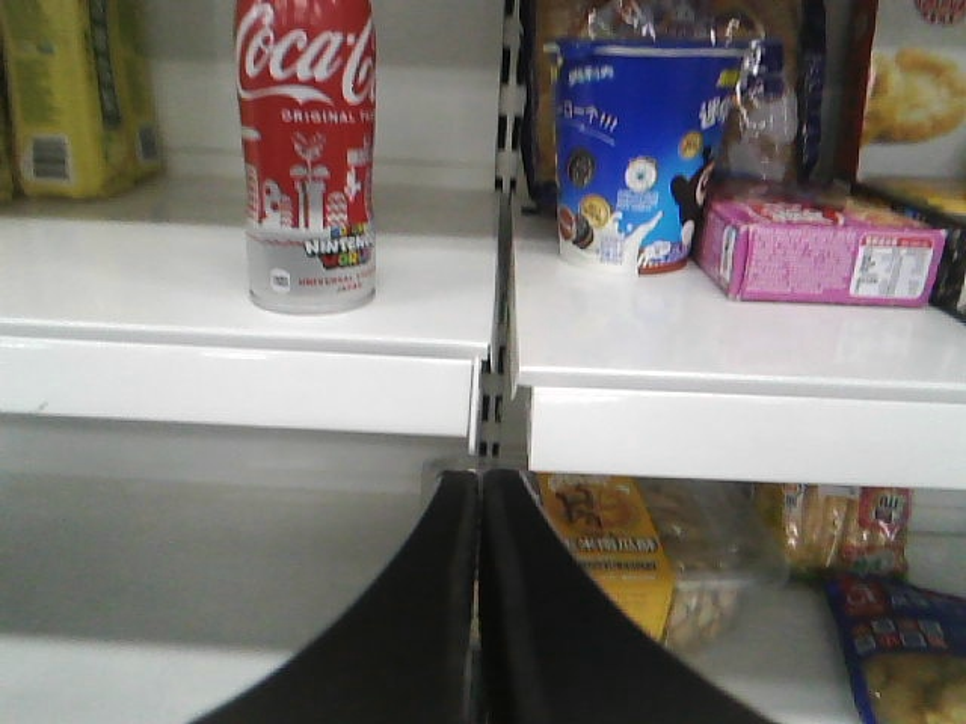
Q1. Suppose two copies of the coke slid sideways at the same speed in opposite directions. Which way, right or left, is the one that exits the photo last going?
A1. right

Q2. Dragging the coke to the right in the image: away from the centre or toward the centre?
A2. toward the centre

